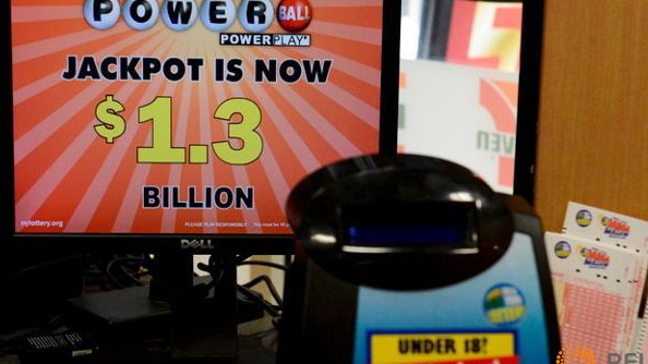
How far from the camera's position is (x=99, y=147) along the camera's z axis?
1.01 m

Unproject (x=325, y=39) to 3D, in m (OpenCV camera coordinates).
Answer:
(0.00, -0.17, 1.00)

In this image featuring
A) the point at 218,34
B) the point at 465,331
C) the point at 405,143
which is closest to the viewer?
the point at 465,331

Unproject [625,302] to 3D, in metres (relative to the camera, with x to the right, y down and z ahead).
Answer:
(0.29, 0.12, 0.81)

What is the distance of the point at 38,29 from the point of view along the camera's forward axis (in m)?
0.99

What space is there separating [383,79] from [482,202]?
525 millimetres

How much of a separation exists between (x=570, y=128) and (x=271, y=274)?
3.33ft

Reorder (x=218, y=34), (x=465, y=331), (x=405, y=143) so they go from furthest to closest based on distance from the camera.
(x=405, y=143)
(x=218, y=34)
(x=465, y=331)

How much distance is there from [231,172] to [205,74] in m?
0.12

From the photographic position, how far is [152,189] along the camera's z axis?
1.02m

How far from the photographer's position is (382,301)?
0.48 m

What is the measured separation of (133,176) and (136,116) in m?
0.07

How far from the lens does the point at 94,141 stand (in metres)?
1.00

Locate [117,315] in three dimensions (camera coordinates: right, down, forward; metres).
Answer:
(-0.26, 0.17, 1.06)

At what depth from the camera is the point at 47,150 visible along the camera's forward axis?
1.01 metres

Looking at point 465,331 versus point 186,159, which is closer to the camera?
point 465,331

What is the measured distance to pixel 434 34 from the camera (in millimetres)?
3655

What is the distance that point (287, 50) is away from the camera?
100 centimetres

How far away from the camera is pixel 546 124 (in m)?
0.88

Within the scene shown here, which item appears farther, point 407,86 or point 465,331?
point 407,86

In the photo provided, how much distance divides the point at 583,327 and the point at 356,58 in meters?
0.40

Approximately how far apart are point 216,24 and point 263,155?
17 centimetres

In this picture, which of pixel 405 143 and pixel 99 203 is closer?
pixel 99 203
